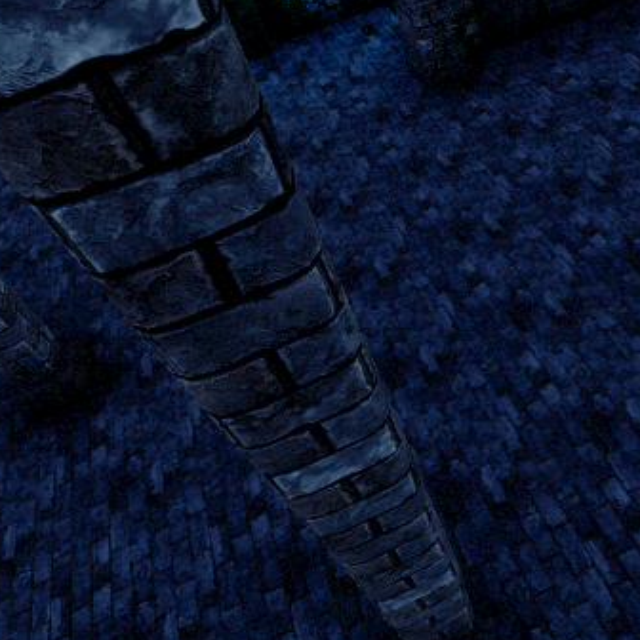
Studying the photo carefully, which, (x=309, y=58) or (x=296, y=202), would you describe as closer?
(x=296, y=202)

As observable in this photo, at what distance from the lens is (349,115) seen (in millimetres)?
9640

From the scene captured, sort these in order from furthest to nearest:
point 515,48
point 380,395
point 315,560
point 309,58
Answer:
point 309,58, point 515,48, point 315,560, point 380,395

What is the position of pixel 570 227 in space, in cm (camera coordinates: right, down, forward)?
(303, -112, 694)

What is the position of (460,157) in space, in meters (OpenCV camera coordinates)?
(2.00, -2.31, 8.27)

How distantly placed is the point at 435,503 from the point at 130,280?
4.73 metres

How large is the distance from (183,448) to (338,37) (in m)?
8.46

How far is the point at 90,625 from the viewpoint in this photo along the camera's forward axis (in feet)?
19.3

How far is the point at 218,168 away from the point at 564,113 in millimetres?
8391

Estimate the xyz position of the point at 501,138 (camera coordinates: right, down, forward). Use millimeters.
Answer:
(2620, -2613, 8268)

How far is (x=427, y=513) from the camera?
2.79 meters

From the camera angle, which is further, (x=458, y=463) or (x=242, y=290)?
(x=458, y=463)

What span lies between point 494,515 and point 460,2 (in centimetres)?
715

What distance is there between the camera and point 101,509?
6.56m

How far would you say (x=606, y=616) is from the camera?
4606 millimetres

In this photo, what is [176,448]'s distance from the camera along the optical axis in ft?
22.1

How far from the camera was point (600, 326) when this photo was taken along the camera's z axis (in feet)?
19.8

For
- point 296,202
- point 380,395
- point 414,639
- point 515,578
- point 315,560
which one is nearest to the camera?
point 296,202

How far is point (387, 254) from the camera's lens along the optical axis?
7534 mm

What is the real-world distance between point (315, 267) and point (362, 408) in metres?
0.64

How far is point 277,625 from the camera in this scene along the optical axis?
5.36 meters

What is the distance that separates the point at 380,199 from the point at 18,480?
5296 millimetres

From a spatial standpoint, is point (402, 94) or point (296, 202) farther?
point (402, 94)
